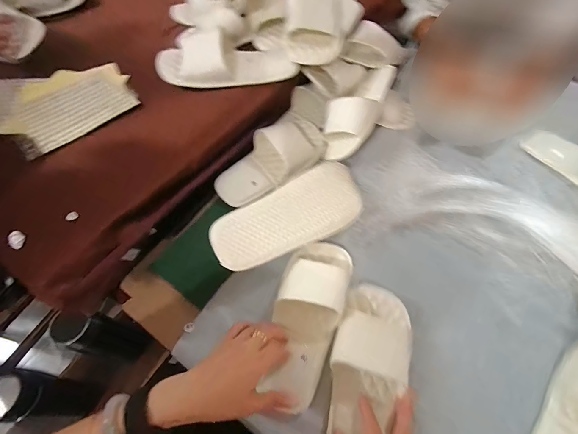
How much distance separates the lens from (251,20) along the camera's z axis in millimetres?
622

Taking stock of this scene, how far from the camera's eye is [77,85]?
22.54 inches

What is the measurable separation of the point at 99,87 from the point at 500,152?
783 millimetres

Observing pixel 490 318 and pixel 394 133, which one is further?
pixel 394 133

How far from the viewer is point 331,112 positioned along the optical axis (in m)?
0.58

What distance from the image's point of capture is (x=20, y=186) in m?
0.51

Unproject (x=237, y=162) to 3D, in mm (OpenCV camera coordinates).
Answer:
(-99, -104, 581)

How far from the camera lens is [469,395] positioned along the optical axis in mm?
393

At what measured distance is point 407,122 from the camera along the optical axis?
0.67 meters

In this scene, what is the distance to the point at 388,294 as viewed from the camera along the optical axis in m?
0.44

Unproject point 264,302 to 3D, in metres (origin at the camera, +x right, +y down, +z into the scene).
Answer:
(-0.040, 0.139, 0.490)

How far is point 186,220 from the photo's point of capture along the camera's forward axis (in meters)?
0.54

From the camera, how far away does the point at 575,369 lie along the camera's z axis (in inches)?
15.25

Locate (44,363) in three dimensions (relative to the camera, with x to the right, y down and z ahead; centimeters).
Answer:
(-84.9, 50.9, 104.9)

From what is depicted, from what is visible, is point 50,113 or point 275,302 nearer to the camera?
point 275,302

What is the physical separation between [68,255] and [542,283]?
67.3cm

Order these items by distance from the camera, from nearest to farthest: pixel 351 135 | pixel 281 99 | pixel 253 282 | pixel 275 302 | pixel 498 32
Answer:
pixel 275 302 → pixel 253 282 → pixel 351 135 → pixel 281 99 → pixel 498 32

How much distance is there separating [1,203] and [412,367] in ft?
2.27

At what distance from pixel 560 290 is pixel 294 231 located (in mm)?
400

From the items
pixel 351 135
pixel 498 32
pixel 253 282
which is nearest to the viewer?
pixel 253 282

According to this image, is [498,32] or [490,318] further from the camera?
[498,32]

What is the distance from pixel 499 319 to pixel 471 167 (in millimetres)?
296

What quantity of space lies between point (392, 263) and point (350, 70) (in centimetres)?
39.6
